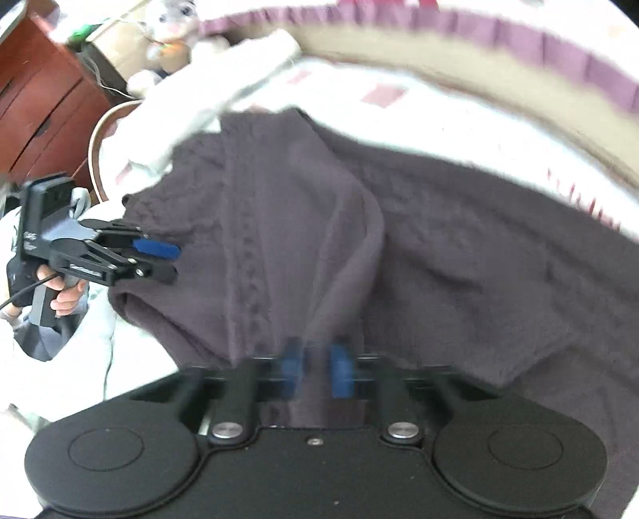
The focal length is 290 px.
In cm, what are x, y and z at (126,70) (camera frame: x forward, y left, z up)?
(66.6, 62.2, 69.3)

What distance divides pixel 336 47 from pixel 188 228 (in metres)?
0.451

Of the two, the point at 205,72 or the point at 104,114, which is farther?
the point at 104,114

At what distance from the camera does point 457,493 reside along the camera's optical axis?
38mm

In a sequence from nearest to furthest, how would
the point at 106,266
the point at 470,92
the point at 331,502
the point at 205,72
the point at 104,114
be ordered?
the point at 331,502
the point at 106,266
the point at 470,92
the point at 205,72
the point at 104,114

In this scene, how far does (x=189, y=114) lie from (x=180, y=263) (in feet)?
1.115

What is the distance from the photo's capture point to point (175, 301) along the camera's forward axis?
0.870 ft

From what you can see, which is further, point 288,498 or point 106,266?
point 106,266

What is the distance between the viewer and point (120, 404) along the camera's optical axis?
5.7 centimetres

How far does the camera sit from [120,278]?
25.4 centimetres

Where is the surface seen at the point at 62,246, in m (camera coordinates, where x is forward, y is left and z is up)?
(0.230, 0.262, 0.033)

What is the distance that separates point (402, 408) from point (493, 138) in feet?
0.995

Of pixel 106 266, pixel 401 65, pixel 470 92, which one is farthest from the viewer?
pixel 401 65

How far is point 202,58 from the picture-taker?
52.0 cm

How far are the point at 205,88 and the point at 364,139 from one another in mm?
369

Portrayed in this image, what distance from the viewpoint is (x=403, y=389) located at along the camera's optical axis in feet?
0.243

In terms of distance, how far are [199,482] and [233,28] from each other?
92.4cm

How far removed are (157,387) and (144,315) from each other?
0.785 feet

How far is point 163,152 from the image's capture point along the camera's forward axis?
18.46 inches

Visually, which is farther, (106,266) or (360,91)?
(360,91)

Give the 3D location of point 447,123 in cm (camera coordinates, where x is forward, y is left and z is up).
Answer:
(27.4, -15.0, 17.1)

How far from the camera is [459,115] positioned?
0.274 meters

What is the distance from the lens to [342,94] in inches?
14.45
